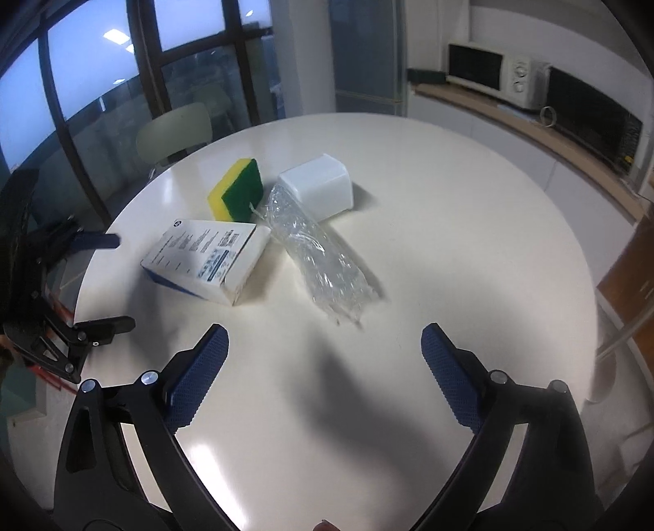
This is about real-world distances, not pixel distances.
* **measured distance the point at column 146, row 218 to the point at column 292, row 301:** 12.2in
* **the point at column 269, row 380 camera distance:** 6.5in
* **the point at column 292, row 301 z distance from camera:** 8.3in
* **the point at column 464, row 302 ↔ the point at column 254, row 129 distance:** 23.6in
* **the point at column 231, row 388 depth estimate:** 6.3in
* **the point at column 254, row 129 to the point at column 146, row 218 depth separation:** 8.9in
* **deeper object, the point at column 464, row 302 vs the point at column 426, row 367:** The point at column 464, row 302
